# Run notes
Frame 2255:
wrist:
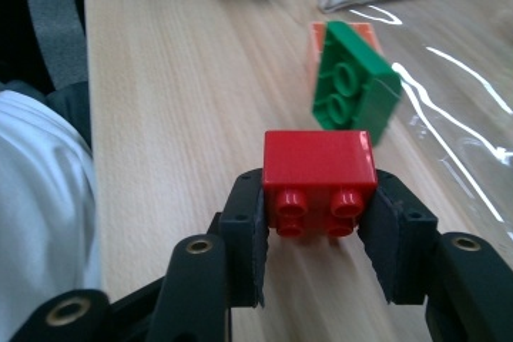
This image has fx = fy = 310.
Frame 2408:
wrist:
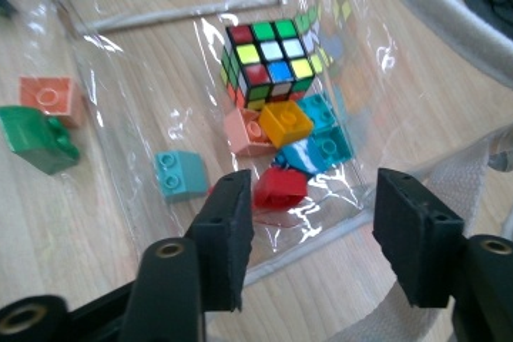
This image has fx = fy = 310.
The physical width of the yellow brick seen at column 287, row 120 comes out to 3.6cm.
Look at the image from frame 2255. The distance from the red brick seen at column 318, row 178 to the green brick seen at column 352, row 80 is 5.1cm.
